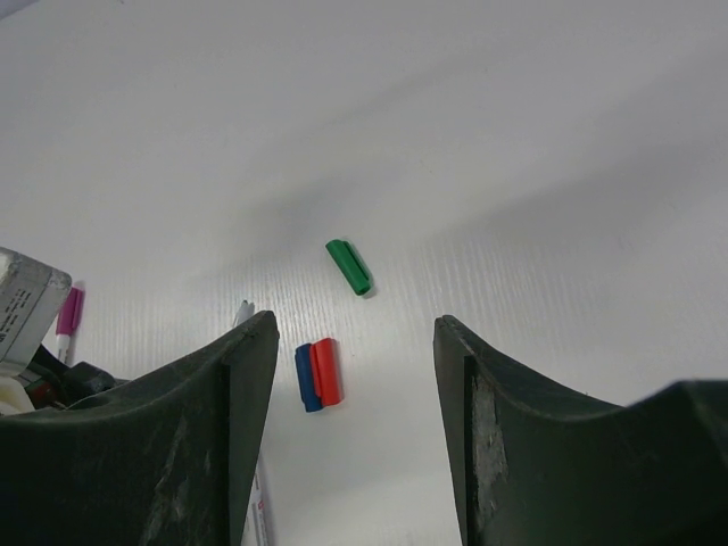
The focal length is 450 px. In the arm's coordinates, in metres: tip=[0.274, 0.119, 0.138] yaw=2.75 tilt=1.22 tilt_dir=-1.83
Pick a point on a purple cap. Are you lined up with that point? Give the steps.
Purple cap: at (69, 317)
Spot straight below the gripper: (441, 361)
Gap right in the picture ≈ -0.299 m
Gap up in the picture ≈ 0.043 m
Picture right, in the arm's axes = (cos(yaw), sin(yaw)) = (cos(2.75), sin(2.75)) = (-0.924, 0.382)
Picture up, in the arm's axes = (-sin(yaw), cos(yaw)) = (-0.382, -0.924)
Move = gap right × picture right + gap up × picture up = -0.299 × (-0.924, 0.382) + 0.043 × (-0.382, -0.924) = (0.260, -0.154) m
Goal = tip + move = (0.274, 0.119) + (0.260, -0.154) = (0.534, -0.035) m
Length of the move = √(0.260² + (-0.154)²) = 0.302 m
Lined up (within 0.02 m)? 0.302 ≥ 0.02, so no
